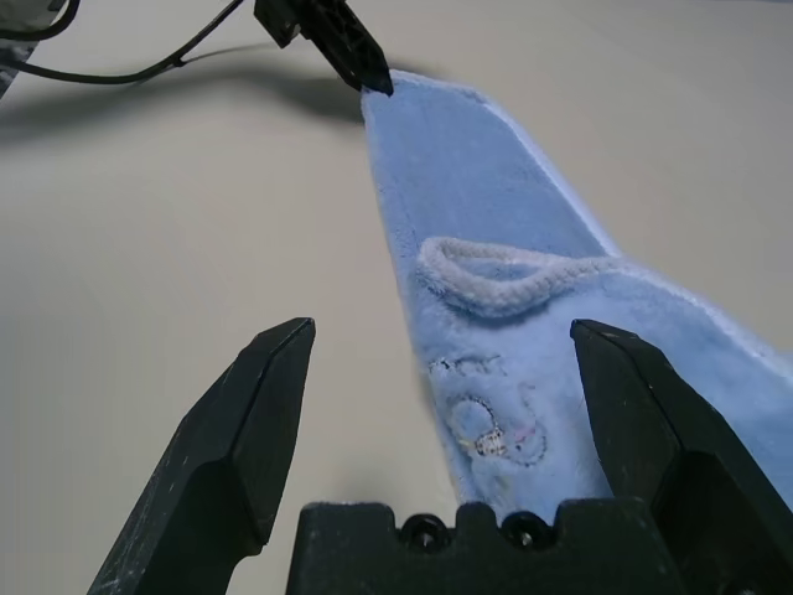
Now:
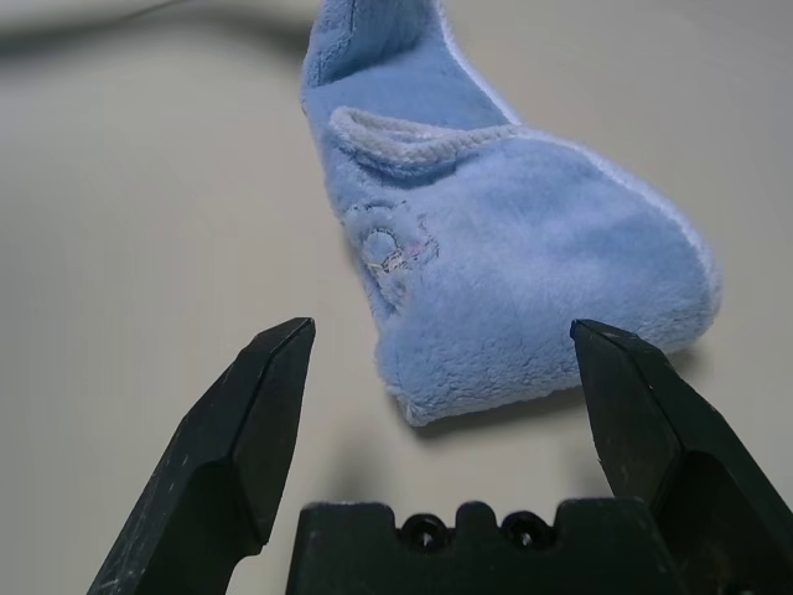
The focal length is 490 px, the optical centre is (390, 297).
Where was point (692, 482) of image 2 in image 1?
on the gripper
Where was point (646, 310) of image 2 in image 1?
hidden
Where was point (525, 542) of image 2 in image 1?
on the gripper
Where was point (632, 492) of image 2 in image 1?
on the gripper
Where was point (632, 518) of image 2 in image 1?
on the gripper
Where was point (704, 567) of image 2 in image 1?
on the gripper
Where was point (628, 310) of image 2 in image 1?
hidden
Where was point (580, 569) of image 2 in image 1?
on the gripper
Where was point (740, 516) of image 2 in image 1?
on the gripper
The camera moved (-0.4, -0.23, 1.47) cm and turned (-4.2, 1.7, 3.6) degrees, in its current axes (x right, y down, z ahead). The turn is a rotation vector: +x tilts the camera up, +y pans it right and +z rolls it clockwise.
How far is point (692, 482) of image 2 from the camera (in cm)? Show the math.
In image 1: it moves with the camera, so can't triangulate
Depth by eye ~ 7.5 cm
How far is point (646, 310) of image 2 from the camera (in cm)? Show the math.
In image 1: hidden, so can't triangulate
Depth by eye ~ 15.3 cm
